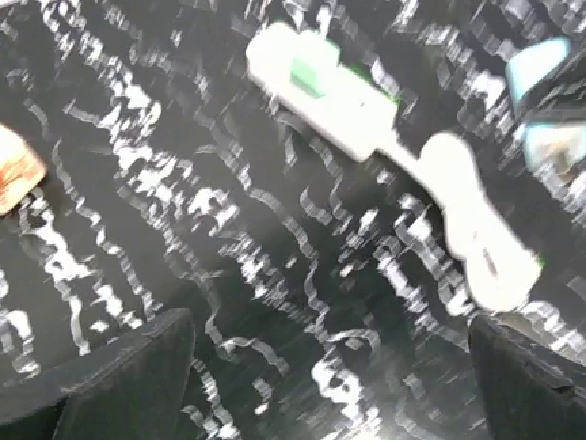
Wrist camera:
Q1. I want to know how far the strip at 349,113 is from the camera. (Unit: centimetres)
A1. 49.9 cm

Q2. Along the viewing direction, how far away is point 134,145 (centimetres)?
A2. 51.9 cm

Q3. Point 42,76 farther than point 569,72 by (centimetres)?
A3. 33.8 cm

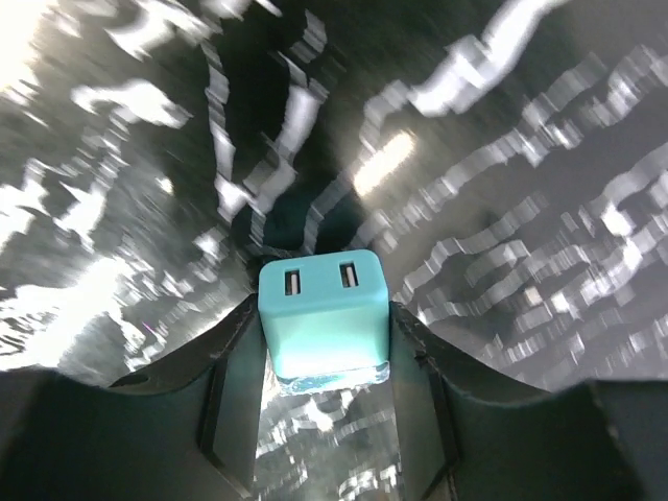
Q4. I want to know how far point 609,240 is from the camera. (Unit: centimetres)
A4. 18.2 cm

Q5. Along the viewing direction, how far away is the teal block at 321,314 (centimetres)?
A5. 12.2 cm

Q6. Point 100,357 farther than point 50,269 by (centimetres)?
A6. 3.1 cm

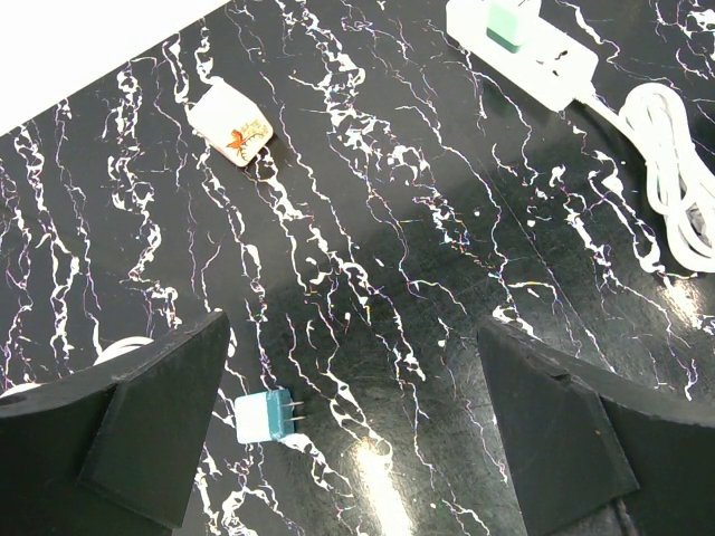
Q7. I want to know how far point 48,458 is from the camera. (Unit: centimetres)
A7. 6.4 cm

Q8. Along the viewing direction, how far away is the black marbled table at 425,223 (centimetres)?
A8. 41.8 cm

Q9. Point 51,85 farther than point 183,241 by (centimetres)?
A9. 8.8 cm

